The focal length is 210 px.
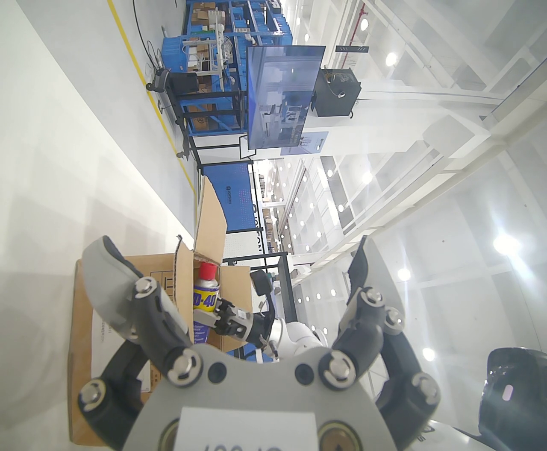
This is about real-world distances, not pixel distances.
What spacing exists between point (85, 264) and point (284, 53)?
8.739 ft

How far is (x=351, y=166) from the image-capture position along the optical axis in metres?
4.925

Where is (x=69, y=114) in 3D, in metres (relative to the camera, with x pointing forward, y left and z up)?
(0.263, 0.266, 0.160)

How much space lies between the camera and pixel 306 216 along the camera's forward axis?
6242mm

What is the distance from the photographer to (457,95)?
311.4 cm

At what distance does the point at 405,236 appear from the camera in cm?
461.2

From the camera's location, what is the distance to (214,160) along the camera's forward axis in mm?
3780

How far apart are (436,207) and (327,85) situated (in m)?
3.601

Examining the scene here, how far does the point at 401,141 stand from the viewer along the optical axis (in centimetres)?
366.2

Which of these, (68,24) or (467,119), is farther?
(467,119)

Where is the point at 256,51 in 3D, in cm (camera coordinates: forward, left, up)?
(197.7, 5.3, 178.4)

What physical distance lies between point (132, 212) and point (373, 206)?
524.7 cm

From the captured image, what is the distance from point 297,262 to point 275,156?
365.8cm

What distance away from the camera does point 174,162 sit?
2.649 metres

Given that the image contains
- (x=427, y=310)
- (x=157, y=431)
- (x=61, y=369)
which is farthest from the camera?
(x=427, y=310)

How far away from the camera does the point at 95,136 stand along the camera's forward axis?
319mm

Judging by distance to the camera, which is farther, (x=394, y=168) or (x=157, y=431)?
(x=394, y=168)

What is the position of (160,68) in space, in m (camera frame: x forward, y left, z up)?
(2.283, 1.186, 1.883)

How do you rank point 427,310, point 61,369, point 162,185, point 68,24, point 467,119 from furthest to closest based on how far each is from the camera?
point 427,310
point 467,119
point 162,185
point 68,24
point 61,369

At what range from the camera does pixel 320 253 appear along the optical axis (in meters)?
6.200

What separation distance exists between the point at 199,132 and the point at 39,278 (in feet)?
11.079

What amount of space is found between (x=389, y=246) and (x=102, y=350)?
5.854 metres

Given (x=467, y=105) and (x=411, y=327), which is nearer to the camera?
(x=467, y=105)
